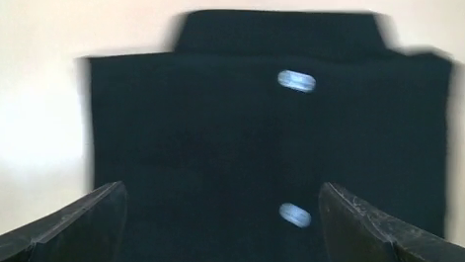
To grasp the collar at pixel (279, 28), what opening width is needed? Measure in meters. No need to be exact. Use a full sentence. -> Measured across, the collar at pixel (279, 28) comes to 0.04 meters.
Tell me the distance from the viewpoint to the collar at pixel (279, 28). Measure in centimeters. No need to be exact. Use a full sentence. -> Relative to the camera, the collar at pixel (279, 28) sits at a depth of 30 centimeters.
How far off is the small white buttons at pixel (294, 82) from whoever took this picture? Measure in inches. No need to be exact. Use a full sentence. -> Seen from the camera, the small white buttons at pixel (294, 82) lies at a depth of 11 inches.
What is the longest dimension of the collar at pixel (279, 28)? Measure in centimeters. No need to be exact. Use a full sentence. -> In the real world, the longest dimension of the collar at pixel (279, 28) is about 17 centimeters.
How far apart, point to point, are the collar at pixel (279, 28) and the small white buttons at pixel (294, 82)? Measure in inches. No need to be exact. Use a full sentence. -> The direct distance between the collar at pixel (279, 28) and the small white buttons at pixel (294, 82) works out to 2 inches.
